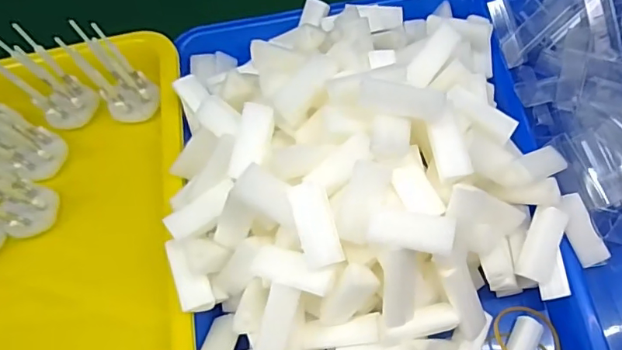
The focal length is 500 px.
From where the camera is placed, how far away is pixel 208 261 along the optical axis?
0.304 metres

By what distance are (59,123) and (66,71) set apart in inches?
1.50

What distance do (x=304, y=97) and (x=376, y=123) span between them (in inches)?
2.00

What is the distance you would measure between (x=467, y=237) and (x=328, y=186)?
83mm

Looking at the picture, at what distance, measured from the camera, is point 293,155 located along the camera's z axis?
0.290 metres

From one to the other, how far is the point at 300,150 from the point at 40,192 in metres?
0.210

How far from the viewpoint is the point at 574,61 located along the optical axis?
1.142ft

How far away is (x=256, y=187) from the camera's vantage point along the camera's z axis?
0.279 m

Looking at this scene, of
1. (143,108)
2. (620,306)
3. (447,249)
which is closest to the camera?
(447,249)

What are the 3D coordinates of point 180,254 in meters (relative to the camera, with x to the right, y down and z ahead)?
(-0.072, 0.046, 0.303)

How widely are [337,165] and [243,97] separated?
88 millimetres

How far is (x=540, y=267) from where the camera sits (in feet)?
0.914

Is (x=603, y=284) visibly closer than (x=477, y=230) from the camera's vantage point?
No

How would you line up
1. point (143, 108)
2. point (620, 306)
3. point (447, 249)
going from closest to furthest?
point (447, 249) < point (620, 306) < point (143, 108)

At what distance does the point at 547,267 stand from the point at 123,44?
13.27 inches

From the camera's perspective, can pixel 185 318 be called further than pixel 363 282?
Yes

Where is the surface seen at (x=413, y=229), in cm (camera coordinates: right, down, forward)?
(5.4, 2.9, 25.5)

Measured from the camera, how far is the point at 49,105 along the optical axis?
16.46 inches

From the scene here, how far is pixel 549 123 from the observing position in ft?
1.138

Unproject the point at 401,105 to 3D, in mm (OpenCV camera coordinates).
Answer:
(50, -37, 273)

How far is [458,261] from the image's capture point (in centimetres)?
27.3

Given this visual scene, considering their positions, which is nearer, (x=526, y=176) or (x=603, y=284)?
(x=526, y=176)

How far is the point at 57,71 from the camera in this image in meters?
0.409
